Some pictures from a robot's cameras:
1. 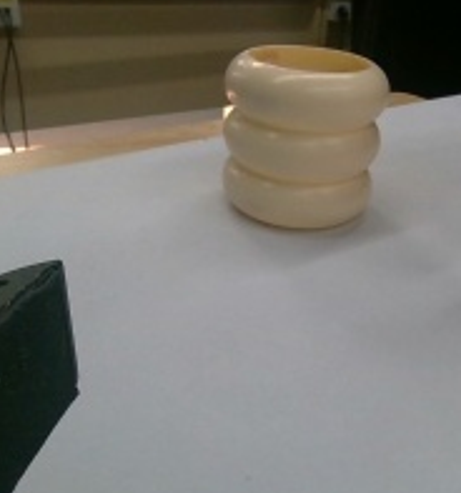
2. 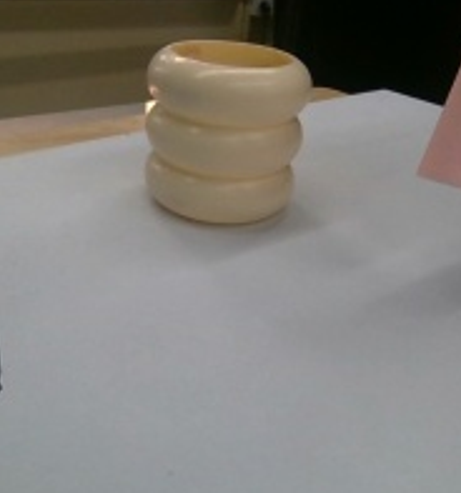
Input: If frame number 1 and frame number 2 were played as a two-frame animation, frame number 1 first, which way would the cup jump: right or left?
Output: left
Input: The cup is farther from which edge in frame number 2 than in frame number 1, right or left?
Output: right
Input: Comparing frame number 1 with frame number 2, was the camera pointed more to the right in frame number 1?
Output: no
